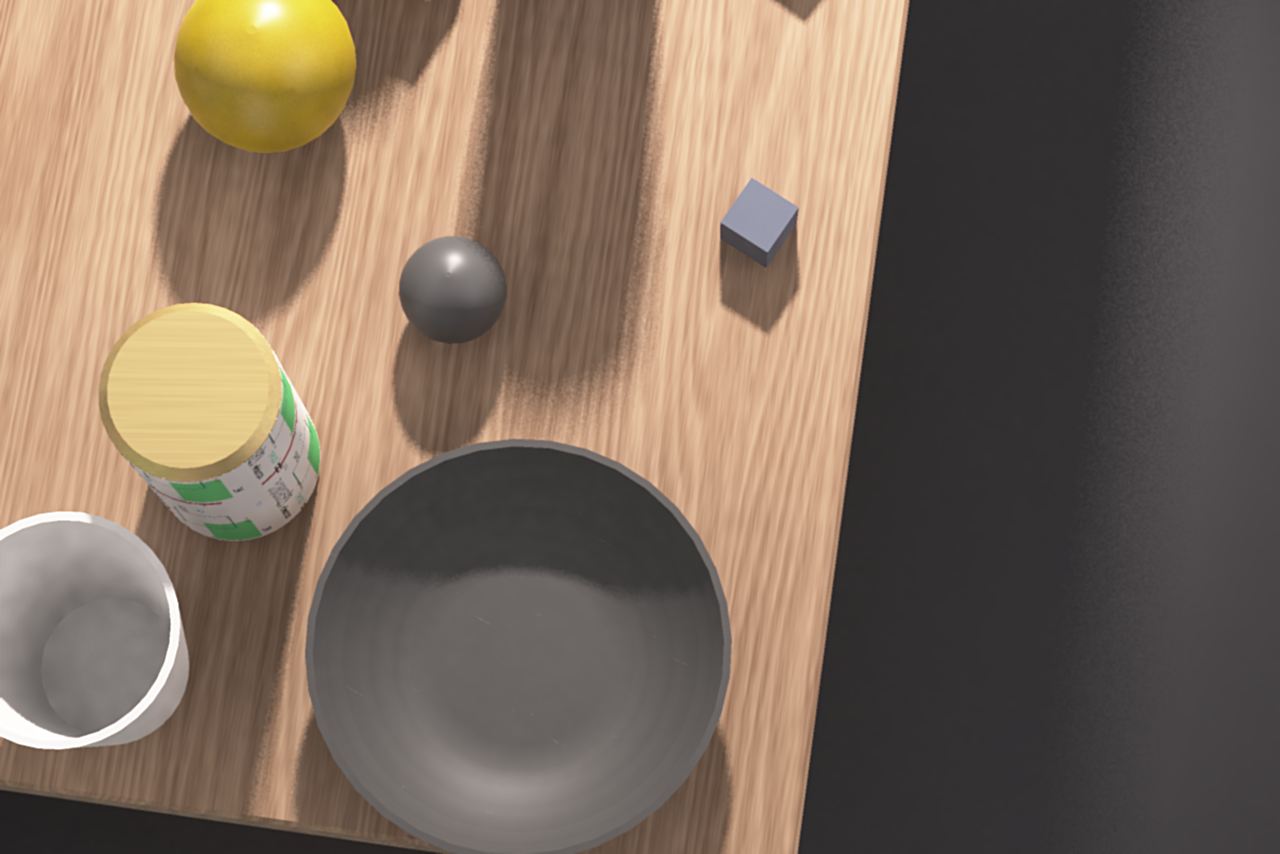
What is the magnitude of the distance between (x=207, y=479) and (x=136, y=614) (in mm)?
125

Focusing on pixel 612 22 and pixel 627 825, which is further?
pixel 612 22

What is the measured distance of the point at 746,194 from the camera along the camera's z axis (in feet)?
3.81

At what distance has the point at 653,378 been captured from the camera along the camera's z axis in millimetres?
1168

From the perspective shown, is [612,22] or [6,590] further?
[612,22]

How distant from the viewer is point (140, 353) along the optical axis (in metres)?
1.05

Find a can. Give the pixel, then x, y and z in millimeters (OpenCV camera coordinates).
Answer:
(210,421), at (-153, -2, 1042)

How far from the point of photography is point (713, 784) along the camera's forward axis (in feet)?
3.71

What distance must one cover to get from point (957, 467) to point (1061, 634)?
0.455ft

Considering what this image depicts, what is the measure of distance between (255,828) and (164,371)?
1.02 meters

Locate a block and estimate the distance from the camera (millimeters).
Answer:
(758, 222), 1159 millimeters

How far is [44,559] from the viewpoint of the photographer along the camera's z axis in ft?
3.58

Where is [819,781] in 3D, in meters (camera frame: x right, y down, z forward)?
(0.124, 0.246, 2.022)

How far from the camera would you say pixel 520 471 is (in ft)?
3.73

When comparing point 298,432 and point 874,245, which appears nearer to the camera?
point 298,432

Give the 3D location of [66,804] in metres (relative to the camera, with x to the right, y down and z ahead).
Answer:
(-0.398, 0.262, 2.028)

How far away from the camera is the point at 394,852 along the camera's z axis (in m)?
2.02

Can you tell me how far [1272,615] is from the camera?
204.3 centimetres

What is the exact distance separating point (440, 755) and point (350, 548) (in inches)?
3.44
